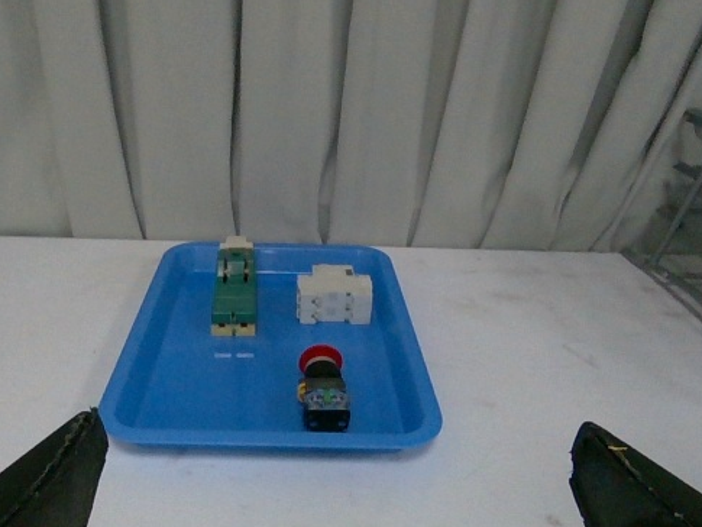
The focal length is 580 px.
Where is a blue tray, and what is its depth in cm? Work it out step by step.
Pixel: (185, 387)
Opposite edges: (126, 343), (418, 349)
Span in pixels = √((418 − 126)² + (349 − 343)²) = 292 px
Physical span ≈ 25.9 cm
Depth = focal length × physical span / span in pixels = 580 × 25.9 / 292 = 51.4 cm
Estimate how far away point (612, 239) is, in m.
0.746
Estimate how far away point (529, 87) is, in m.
0.644
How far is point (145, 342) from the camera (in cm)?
52.7
